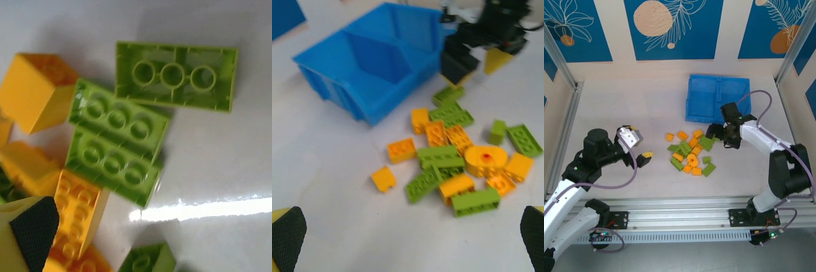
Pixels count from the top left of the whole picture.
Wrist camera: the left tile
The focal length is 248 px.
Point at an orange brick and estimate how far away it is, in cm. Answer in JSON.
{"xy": [33, 90], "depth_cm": 14.0}
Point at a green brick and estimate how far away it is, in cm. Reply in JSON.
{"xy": [174, 77], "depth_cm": 13.6}
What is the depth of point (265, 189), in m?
0.150
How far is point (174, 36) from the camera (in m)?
0.143
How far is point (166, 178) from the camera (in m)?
0.165
